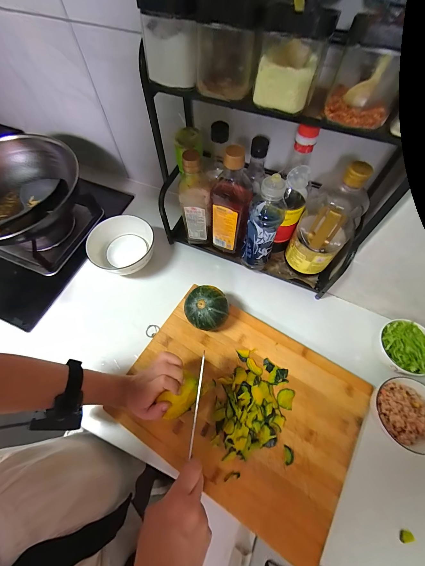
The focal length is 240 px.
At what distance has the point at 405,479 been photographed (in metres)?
0.440

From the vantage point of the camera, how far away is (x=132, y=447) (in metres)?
0.436

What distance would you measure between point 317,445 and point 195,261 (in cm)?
44.9

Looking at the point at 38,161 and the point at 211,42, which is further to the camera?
the point at 38,161

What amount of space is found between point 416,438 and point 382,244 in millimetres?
331

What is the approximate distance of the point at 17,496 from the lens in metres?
0.280

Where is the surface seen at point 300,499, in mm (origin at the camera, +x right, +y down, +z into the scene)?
(140, 345, 385)

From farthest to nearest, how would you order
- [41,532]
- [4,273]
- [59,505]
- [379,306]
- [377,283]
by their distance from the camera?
[4,273] > [379,306] > [377,283] > [59,505] > [41,532]

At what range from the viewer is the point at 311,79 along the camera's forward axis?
279mm

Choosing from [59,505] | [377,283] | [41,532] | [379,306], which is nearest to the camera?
[41,532]

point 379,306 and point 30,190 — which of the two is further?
point 30,190

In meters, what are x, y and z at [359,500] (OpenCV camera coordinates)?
(0.263, 0.390, 0.432)

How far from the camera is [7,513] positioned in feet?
0.864

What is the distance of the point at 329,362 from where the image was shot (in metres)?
0.485

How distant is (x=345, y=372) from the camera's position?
1.557 feet

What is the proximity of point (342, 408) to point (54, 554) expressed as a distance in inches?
17.72

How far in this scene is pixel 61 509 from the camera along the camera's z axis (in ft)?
0.959

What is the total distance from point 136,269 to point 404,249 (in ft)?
1.656

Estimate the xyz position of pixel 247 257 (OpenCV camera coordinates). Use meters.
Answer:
(0.079, -0.057, 0.537)

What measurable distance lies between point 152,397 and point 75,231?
500 millimetres

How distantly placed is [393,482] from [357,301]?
0.340 m

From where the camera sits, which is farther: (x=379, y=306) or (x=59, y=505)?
(x=379, y=306)

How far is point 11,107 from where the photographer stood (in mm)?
724
